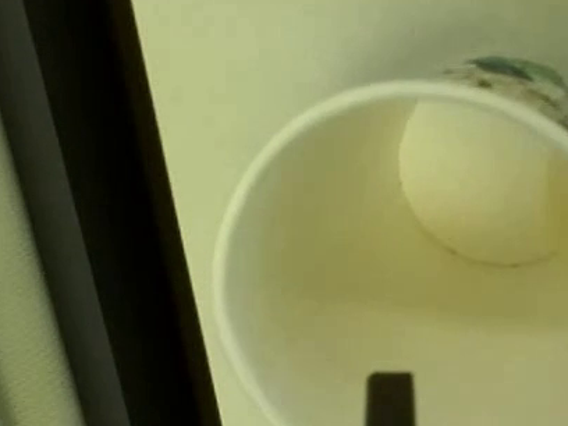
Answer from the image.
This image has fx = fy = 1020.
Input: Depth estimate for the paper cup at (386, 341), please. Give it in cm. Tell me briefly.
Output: Roughly 24.9 centimeters from the viewpoint.
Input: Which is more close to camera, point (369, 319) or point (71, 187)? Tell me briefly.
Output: point (369, 319)
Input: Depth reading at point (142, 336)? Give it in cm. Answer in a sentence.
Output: Point (142, 336) sits about 39.9 centimeters away.
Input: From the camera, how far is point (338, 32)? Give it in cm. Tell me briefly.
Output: About 30.8 centimeters.
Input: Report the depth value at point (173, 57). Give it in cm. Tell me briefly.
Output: Approximately 32.9 centimeters.
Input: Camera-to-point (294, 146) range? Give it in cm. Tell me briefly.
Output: 20.5 centimeters.
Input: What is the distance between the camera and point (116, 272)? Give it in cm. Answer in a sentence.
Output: I'd say 39.1 centimeters.
